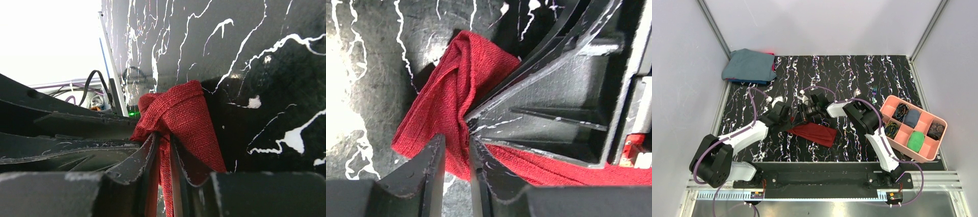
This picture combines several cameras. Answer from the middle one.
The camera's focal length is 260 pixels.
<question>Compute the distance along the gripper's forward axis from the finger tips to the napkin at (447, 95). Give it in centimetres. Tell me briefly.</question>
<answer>Measured along the approach axis, the fingertips are short of the napkin at (447, 95) by 2.3cm.</answer>
